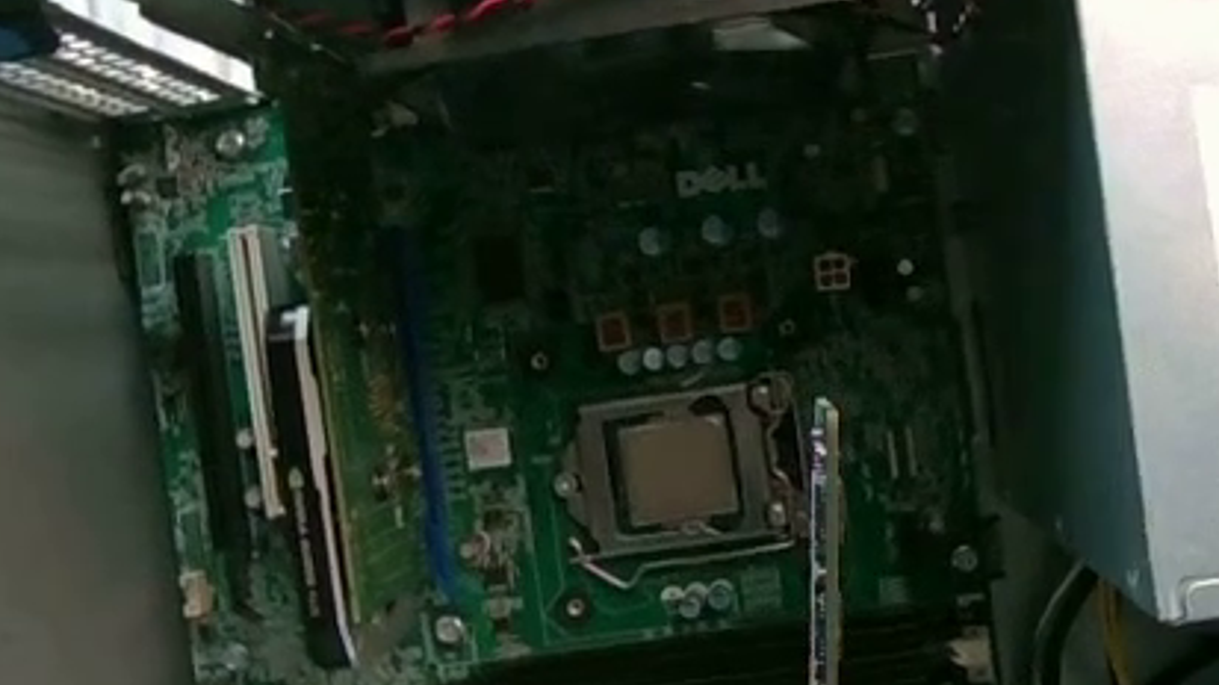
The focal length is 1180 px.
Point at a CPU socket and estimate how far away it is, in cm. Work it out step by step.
Location: (686, 473)
Endpoints: (669, 393), (688, 551)
Apparent span = √((688 - 669)² + (551 - 393)²) = 159 px
Real span ≈ 4.7 cm
Depth = focal length × real span / apparent span = 1180 × 4.7 / 159 = 34.9 cm
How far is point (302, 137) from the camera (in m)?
0.292
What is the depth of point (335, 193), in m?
0.305
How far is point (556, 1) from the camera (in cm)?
20.7
